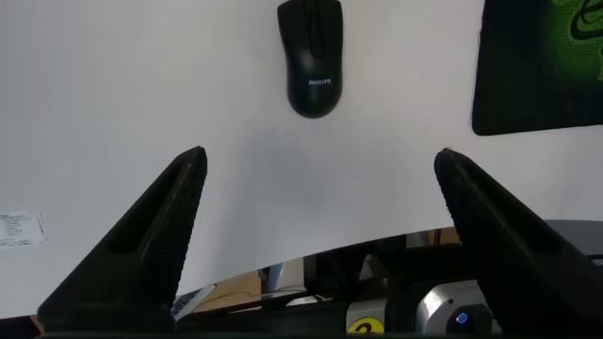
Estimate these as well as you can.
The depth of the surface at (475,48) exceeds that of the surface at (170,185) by 22.6 cm.
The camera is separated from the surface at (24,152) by 29.0 cm.
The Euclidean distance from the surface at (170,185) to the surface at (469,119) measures 35.0 cm.
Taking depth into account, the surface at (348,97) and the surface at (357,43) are 5.3 cm apart.
